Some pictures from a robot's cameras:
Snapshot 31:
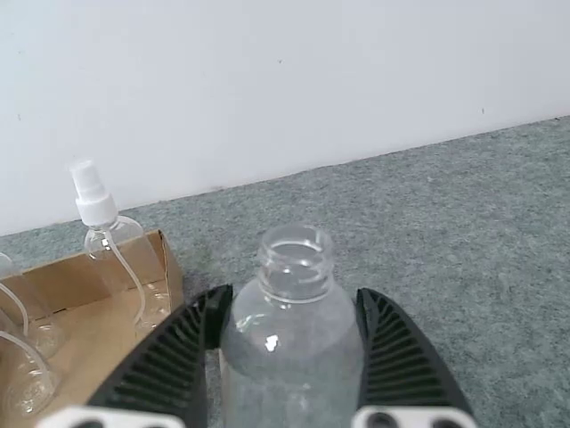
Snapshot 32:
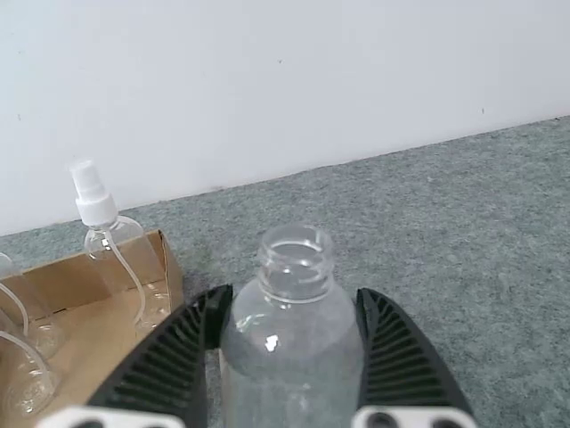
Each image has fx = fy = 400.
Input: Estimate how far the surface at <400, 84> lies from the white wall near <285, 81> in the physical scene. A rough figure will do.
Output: I'd say 135 millimetres.
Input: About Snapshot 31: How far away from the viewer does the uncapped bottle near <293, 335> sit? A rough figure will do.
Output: The uncapped bottle near <293, 335> sits about 113 millimetres away.
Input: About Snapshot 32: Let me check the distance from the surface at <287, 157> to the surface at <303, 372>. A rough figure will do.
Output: Around 386 millimetres.
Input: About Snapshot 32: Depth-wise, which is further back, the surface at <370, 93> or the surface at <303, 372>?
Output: The more distant is the surface at <370, 93>.
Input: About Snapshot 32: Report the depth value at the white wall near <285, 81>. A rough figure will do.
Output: 431 millimetres.
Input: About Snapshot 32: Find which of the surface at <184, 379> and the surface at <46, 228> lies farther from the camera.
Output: The surface at <46, 228> is deeper.
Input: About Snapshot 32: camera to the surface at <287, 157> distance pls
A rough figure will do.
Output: Around 483 millimetres.
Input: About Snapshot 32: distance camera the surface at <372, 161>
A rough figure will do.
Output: It's roughly 471 millimetres from the lens.
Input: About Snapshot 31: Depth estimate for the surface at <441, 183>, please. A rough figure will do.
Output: Roughly 427 millimetres from the viewpoint.
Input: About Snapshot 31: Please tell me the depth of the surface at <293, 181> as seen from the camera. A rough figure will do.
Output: About 466 millimetres from the camera.
